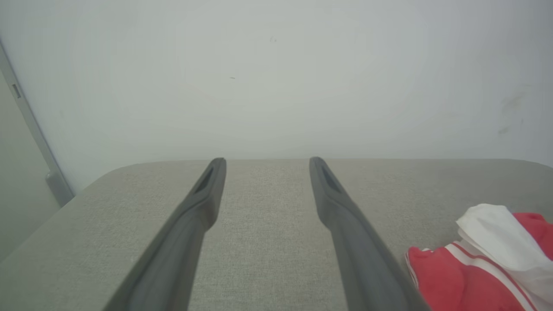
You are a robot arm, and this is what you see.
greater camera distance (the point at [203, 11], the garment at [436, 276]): point at [203, 11]
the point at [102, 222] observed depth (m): 0.315
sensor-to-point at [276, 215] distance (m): 0.317
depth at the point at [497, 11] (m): 0.497
